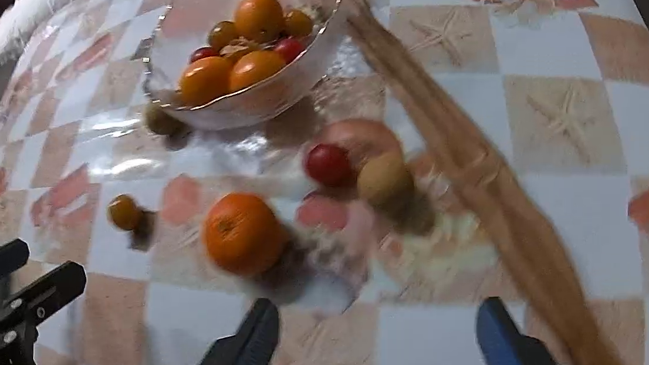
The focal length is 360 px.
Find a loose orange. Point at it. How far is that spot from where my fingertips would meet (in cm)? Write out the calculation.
Where the fingertips would meet: pixel (379, 312), depth ≈ 12.9 cm
Loose orange: pixel (242, 232), depth ≈ 14.3 cm
Forward = object depth - fingertip depth = 14.3 - 12.9 = 1.4 cm
Right of the fingertips ≈ -5.7 cm
Down from the fingertips ≈ -2.8 cm
Straight-line distance = √(forward² + right² + down²) = √(1.4² + (-5.7)² + (-2.8)²) = 6.5 cm
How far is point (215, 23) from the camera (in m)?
0.21
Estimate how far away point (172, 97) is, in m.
0.17
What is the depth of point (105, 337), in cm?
16.6
